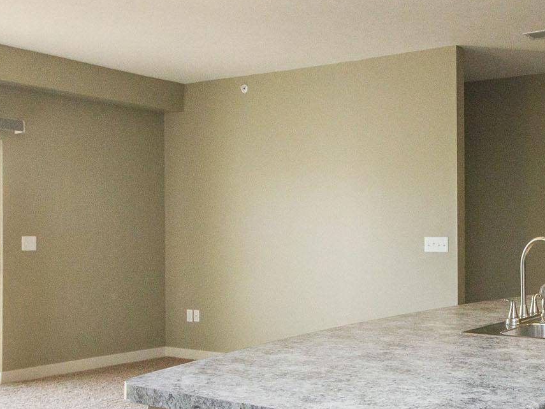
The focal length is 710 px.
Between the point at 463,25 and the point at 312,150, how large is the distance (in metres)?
1.86

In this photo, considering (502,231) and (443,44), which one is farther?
(502,231)

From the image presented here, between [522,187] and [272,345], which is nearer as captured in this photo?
[272,345]

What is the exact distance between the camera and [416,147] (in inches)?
213

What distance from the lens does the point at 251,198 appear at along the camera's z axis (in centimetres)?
662

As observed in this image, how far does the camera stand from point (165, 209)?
7403 mm

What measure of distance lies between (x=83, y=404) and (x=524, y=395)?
14.6 feet

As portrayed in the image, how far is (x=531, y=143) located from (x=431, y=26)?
192 cm

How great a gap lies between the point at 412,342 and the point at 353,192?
149 inches

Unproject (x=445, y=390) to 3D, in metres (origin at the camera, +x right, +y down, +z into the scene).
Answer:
(0.36, 0.39, 1.43)

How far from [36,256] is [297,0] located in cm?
334

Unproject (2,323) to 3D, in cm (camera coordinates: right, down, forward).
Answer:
(-206, 96, 617)

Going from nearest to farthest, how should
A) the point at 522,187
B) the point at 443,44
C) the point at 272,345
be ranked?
the point at 272,345 < the point at 443,44 < the point at 522,187

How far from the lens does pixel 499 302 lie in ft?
10.4

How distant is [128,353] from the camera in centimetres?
704

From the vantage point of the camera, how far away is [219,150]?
689cm

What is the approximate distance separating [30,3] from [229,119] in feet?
7.69

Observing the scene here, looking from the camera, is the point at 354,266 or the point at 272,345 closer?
the point at 272,345

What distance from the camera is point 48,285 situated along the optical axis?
21.3ft

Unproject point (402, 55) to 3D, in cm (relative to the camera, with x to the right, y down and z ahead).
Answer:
(104, -116, 553)

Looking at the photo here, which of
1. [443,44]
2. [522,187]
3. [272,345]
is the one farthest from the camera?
[522,187]

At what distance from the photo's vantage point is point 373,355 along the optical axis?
1.88m

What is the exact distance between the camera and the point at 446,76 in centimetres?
524
